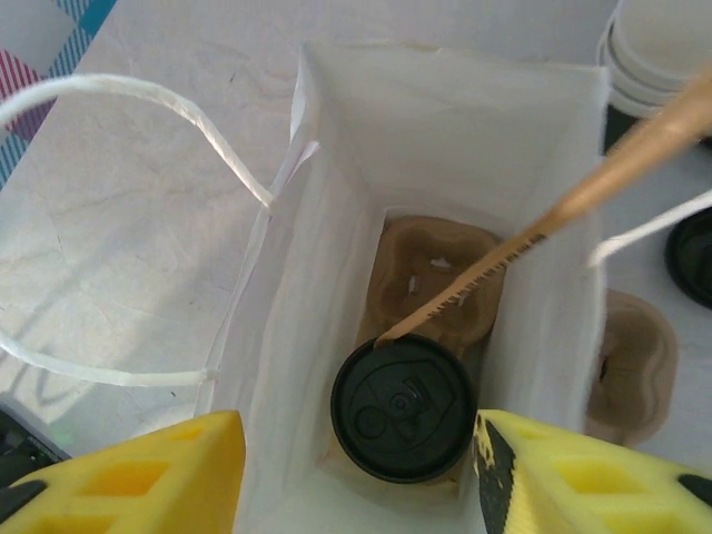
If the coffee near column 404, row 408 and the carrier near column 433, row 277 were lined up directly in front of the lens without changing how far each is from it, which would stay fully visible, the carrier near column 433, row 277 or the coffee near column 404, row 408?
the coffee
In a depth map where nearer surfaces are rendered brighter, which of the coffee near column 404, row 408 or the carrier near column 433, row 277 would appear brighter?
the coffee
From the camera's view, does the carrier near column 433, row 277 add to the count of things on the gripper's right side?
yes
